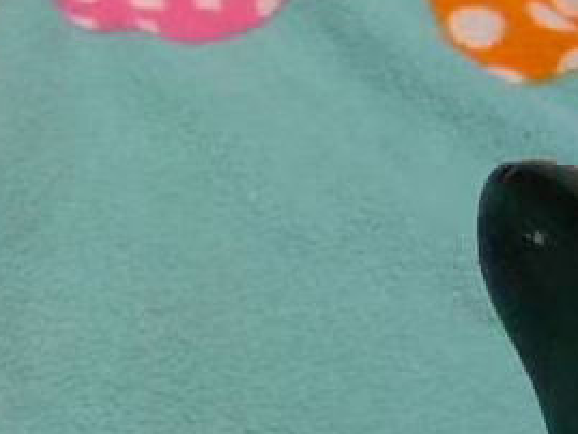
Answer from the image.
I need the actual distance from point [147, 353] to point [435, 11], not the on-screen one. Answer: ~183 mm
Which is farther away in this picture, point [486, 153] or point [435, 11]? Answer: Point [435, 11]
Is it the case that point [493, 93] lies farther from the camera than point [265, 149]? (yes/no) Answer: Yes
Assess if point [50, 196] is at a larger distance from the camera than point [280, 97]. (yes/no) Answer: No
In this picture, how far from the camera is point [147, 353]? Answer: ~196 mm
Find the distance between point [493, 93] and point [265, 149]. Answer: ~87 mm
